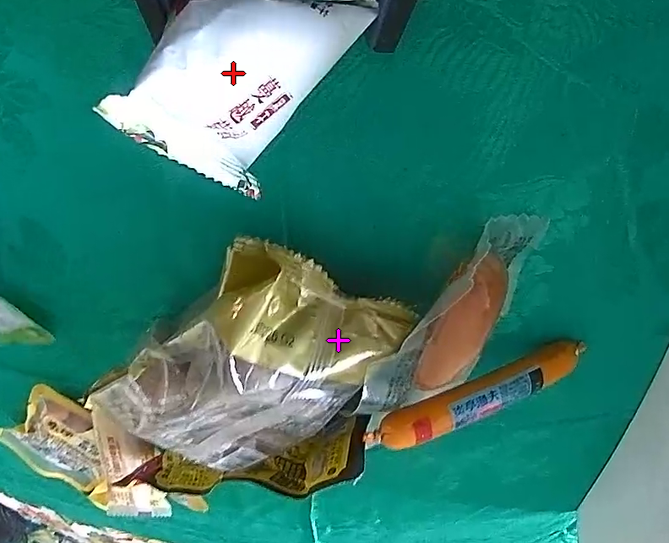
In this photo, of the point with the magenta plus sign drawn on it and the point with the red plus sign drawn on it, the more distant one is the point with the magenta plus sign drawn on it.
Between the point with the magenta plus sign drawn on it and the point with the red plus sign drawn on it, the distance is 10.3 centimetres.
